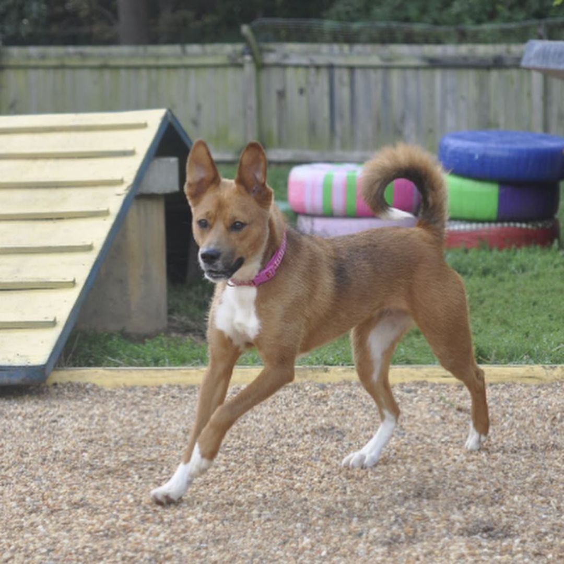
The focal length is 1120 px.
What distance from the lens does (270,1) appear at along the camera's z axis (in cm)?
1988

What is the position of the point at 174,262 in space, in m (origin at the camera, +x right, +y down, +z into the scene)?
(-0.91, -0.16, 9.51)

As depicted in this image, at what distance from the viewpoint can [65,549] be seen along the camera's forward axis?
4.02 metres

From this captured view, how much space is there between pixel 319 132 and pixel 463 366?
11.8 meters

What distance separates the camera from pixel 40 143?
826 centimetres

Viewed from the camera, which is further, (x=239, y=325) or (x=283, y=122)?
(x=283, y=122)

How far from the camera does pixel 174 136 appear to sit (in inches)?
338

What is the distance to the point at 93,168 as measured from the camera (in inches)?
307

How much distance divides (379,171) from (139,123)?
3622 millimetres

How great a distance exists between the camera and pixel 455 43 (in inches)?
648

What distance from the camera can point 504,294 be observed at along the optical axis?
27.8ft

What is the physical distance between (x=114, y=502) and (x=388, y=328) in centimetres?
153

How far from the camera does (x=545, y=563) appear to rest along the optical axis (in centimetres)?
388

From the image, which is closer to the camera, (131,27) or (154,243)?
(154,243)

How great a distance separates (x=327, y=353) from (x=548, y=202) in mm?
4068

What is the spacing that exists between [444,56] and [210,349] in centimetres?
1186

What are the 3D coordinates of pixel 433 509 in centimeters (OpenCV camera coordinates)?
(60, 90, 444)

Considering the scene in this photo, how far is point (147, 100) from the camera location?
16734mm

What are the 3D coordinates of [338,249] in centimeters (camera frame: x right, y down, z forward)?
(25, -14, 501)

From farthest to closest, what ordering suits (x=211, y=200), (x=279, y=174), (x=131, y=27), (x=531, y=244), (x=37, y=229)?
(x=131, y=27) → (x=279, y=174) → (x=531, y=244) → (x=37, y=229) → (x=211, y=200)

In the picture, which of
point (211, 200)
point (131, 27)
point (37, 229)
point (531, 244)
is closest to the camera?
point (211, 200)

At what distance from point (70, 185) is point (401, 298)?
11.1 feet

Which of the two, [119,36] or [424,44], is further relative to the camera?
[119,36]
